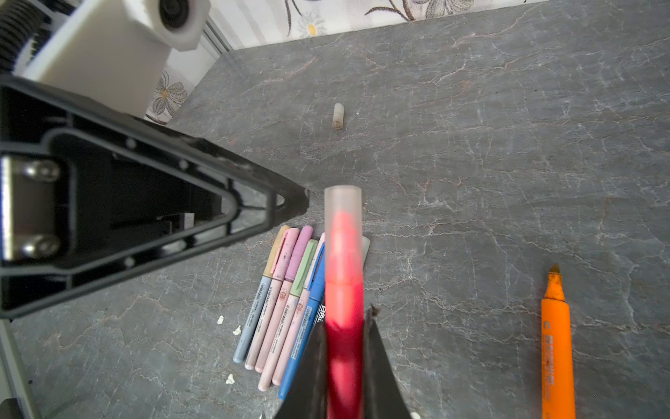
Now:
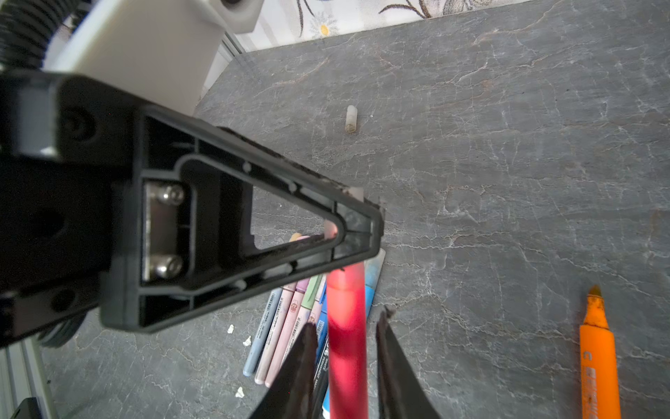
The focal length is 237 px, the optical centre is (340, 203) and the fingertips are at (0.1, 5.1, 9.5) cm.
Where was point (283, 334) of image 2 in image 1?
[272, 321]
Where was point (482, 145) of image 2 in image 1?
[460, 140]
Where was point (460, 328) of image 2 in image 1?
[438, 308]
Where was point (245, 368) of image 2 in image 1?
[235, 355]
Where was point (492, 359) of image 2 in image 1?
[466, 334]
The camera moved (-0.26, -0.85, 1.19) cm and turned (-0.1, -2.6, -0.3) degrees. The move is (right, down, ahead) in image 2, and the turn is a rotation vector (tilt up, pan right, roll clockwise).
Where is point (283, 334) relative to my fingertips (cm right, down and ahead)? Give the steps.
In image 1: (272, 321)
Lens distortion: small
Without the rotation = (272, 321) rotated by (0.1, 2.6, 0.3) degrees = (283, 319)
Parallax in y = 319 - 334 = -15 px
Pixels from centre = 319 - 203 = 116 px
Depth = (focal length × move down - pixels from centre × move ahead) / parallax = (237 × (-0.85) - 116 × 1.19) / (-15) = (-201.45 - 138.04) / (-15) = -339.49 / (-15) = 22.6 cm
Right of the camera ≈ -5.5 cm
Down from the camera ≈ 11.7 cm
From the fingertips = (right, down, depth) - fingertips = (-5.5, 11.7, 22.6) - (0.1, 5.1, 9.5) = (-5.6, 6.6, 13.1) cm
Would the fingertips close on that exact spot? no
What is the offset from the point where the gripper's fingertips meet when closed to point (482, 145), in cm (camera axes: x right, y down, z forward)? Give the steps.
In image 1: (460, 140)
Lens distortion: small
Without the rotation = (460, 140) rotated by (0.1, 2.6, 0.3) degrees = (474, 139)
Parallax in x = 474 - 482 = -8 px, too small to triangulate
Estimated depth ≈ 25.2 cm
Right of the camera ≈ 15.1 cm
Down from the camera ≈ -5.8 cm
From the fingertips = (right, down, depth) - fingertips = (15.1, -5.8, 25.2) - (0.1, 5.1, 9.5) = (15.0, -10.9, 15.7) cm
Would the fingertips close on that exact spot? no
